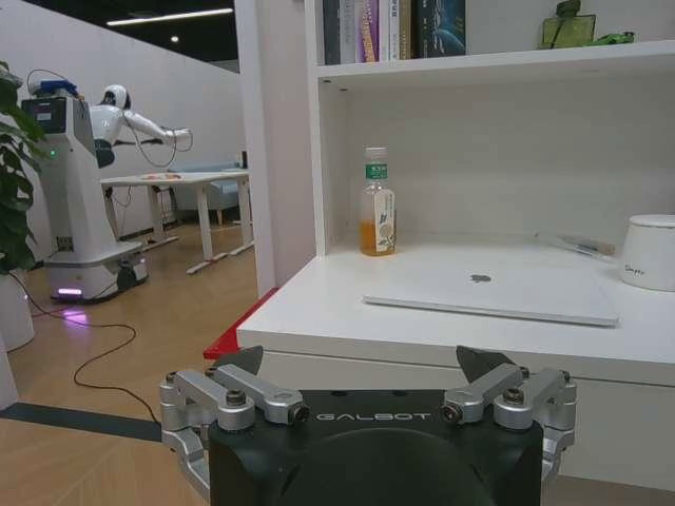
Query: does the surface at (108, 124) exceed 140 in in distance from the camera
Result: nope
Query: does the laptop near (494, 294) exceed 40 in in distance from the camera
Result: nope
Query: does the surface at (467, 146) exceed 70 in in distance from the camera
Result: nope
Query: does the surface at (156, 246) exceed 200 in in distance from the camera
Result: nope
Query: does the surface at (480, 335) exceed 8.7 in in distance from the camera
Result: yep
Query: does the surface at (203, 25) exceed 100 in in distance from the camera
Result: yep
